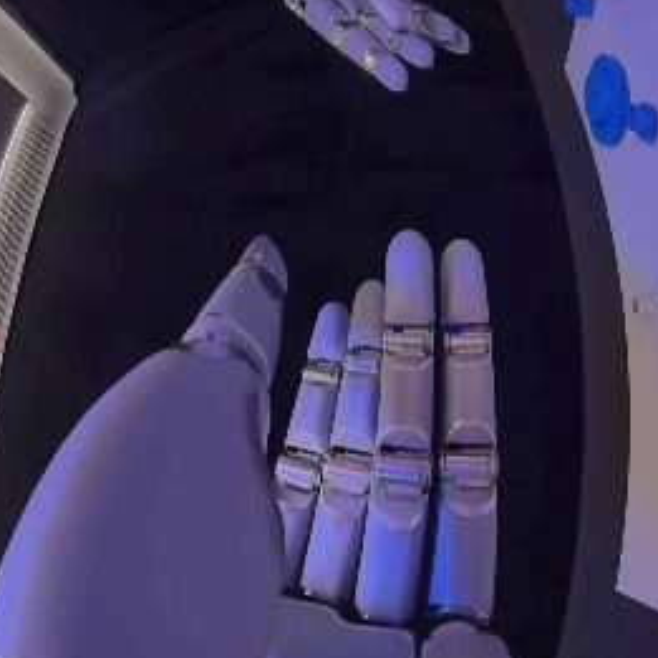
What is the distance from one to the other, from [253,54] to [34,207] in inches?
40.56

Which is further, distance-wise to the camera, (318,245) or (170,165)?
(170,165)

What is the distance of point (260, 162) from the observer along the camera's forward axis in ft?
2.525

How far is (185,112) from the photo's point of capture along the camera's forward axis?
902mm

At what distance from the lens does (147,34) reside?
1.126m

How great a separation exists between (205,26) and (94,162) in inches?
21.93

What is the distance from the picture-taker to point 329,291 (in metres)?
0.654

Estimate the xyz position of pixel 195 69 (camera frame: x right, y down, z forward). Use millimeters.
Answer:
(-377, -682, 943)

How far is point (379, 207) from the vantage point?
673 millimetres

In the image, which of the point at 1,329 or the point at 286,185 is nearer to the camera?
the point at 286,185

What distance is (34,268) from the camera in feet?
3.210

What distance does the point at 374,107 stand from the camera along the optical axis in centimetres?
73.2

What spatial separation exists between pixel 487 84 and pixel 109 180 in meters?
1.086

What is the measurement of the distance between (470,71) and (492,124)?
0.431 ft

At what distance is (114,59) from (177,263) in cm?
110.1

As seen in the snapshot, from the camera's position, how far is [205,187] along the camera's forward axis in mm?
799

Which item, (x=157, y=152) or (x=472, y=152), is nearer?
(x=472, y=152)

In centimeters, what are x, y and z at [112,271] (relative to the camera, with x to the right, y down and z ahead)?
(-59.2, -14.9, 82.9)

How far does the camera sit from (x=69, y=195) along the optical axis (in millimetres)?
1011

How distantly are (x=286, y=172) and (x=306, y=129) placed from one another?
10.1cm

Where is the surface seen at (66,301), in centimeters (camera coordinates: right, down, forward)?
(-80.6, -9.8, 86.6)
